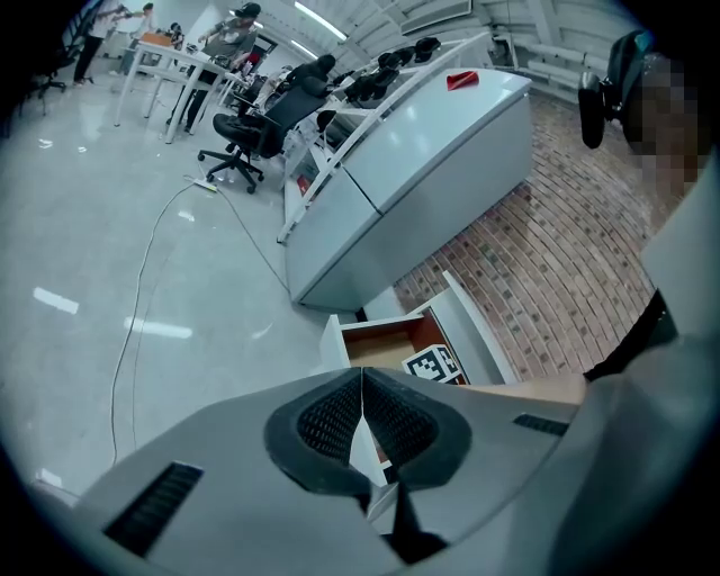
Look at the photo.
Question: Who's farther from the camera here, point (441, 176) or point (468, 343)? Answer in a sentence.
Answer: Comparing point (441, 176) with point (468, 343), the object at greater depth is point (441, 176).

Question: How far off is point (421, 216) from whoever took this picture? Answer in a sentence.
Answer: Along the camera's viewing axis, point (421, 216) is 71.9 centimeters out.

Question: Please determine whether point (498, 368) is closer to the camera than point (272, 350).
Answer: Yes

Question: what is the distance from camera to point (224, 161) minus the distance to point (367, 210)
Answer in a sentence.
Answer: From the camera, point (224, 161) is more distant than point (367, 210) by 43.9 centimeters.

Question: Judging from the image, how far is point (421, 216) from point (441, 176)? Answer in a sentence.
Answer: The Euclidean distance from point (421, 216) to point (441, 176) measures 19.9 centimeters.

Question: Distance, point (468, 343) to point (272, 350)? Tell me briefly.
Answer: Straight-line distance, point (468, 343) to point (272, 350): 81.5 centimeters.

